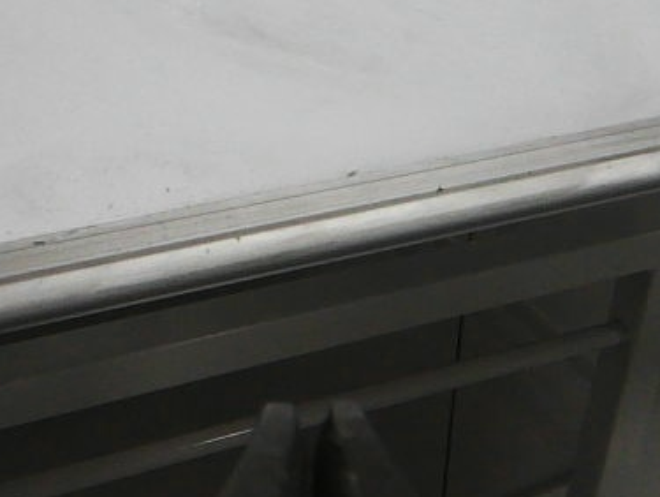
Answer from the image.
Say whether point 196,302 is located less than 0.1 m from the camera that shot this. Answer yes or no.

no

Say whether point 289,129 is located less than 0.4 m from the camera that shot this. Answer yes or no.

yes

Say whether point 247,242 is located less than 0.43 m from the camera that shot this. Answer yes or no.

yes

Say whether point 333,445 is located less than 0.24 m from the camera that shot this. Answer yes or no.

yes

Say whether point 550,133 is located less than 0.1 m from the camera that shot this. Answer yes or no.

no

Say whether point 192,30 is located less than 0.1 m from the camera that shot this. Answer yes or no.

no

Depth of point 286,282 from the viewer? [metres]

0.238 m

